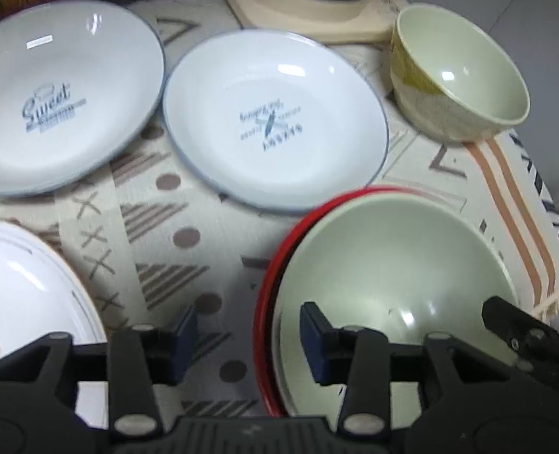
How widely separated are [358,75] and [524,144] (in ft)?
2.803

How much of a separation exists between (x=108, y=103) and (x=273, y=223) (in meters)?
0.165

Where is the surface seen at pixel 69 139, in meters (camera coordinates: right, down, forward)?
(-0.163, -0.069, 0.269)

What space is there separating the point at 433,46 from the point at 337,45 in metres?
0.104

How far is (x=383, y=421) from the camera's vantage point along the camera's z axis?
0.063 m

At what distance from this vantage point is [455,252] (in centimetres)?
21.0

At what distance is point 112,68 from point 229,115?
11.0cm

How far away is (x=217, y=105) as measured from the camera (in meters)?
0.303

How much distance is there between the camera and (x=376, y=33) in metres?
0.376

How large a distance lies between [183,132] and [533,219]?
36.2 centimetres

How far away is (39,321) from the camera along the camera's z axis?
0.678 ft

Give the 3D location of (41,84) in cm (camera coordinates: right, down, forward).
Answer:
(-20.5, -12.5, 27.8)

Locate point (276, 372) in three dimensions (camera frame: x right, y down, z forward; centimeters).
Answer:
(0.0, 6.0, 15.4)

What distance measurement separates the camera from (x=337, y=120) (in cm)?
32.5

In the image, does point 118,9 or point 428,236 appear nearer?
point 428,236

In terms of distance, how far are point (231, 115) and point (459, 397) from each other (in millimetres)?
279

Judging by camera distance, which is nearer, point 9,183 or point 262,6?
point 9,183

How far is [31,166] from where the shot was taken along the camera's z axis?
252 mm

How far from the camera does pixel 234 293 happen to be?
0.842ft

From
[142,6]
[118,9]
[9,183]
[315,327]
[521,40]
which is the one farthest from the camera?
[521,40]

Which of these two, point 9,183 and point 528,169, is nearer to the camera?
point 9,183

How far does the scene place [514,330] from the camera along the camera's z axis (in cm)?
14.8

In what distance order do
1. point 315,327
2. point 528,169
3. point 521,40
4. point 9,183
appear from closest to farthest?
point 315,327 → point 9,183 → point 528,169 → point 521,40
